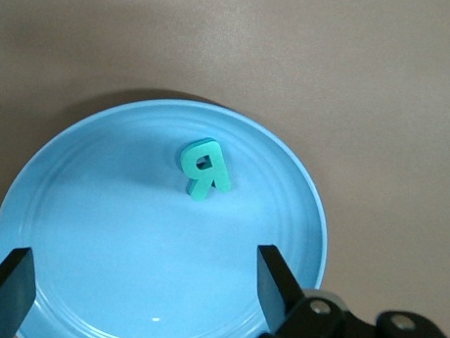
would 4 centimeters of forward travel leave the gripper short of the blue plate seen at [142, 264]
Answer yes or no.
yes
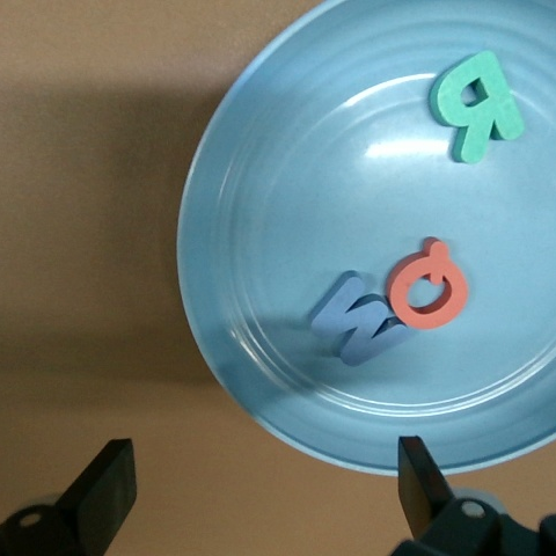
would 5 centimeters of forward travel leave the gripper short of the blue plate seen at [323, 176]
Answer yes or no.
no
